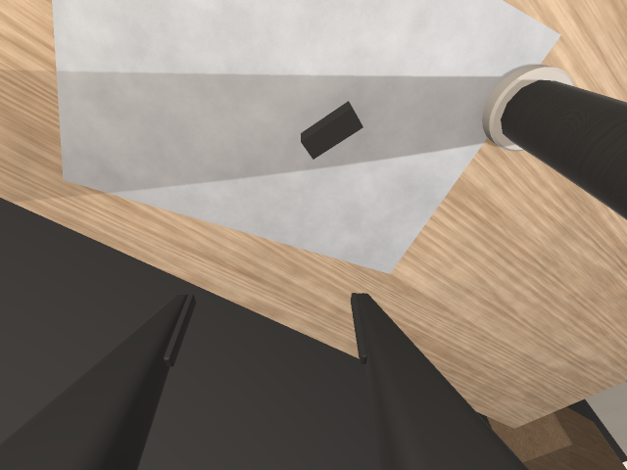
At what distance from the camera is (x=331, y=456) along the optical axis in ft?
2.192

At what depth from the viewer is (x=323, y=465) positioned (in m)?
0.643

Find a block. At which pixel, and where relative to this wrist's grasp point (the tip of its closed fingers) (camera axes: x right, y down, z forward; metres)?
(330, 130), offset (0.031, -0.132, 0.244)

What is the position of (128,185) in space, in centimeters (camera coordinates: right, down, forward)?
(-23.6, -6.3, 40.3)

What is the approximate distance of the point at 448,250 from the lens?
487 mm

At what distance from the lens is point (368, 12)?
306mm

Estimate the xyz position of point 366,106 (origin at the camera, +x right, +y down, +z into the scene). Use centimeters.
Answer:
(6.0, -14.5, 35.7)

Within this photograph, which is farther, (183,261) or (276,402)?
(276,402)

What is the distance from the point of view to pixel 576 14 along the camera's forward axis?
1.029ft

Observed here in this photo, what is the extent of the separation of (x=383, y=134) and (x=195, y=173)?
0.776 feet

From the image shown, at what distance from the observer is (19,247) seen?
0.557 metres

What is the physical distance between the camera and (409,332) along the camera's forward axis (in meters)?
0.603

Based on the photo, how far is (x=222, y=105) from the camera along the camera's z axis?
0.351 m

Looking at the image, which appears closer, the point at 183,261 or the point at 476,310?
the point at 183,261

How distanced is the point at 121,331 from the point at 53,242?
0.221 meters

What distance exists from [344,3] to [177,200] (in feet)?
0.972

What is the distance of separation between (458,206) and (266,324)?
554 mm

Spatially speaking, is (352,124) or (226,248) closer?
(352,124)
